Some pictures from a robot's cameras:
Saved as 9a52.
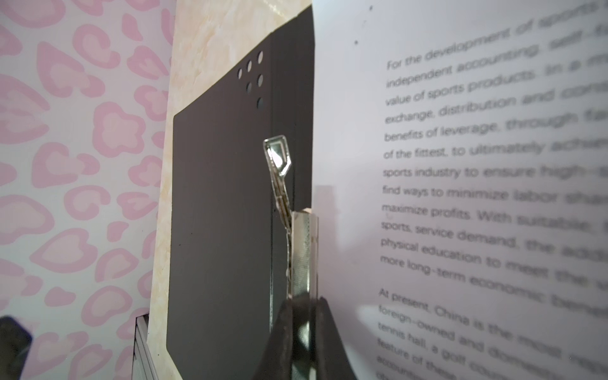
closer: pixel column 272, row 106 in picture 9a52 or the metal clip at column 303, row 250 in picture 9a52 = metal clip at column 303, row 250 in picture 9a52
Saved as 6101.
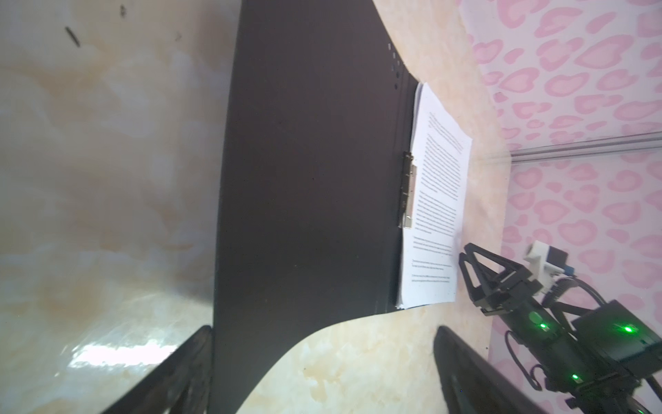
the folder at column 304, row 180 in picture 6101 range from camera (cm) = 19
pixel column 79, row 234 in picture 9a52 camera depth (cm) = 37
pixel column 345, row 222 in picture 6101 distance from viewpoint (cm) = 23
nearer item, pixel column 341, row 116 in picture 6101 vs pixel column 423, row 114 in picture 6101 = pixel column 341, row 116 in picture 6101
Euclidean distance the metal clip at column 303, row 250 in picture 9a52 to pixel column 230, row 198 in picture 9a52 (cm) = 11
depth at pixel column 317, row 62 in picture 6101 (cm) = 19
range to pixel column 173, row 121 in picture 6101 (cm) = 14
